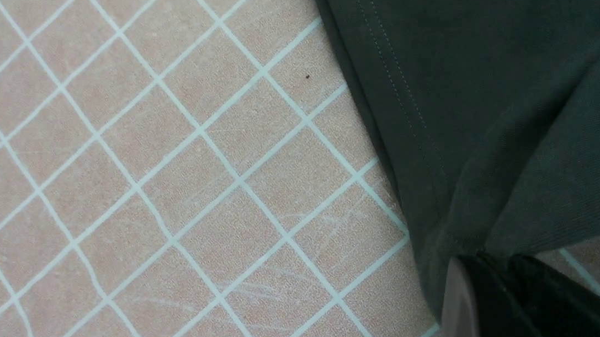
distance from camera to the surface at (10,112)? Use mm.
about 302 millimetres
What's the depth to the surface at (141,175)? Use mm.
about 278 millimetres
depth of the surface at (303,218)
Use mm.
about 256 millimetres
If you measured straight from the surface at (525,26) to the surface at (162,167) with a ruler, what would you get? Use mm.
about 198 millimetres
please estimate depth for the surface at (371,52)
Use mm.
about 255 millimetres
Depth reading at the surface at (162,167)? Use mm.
about 276 millimetres
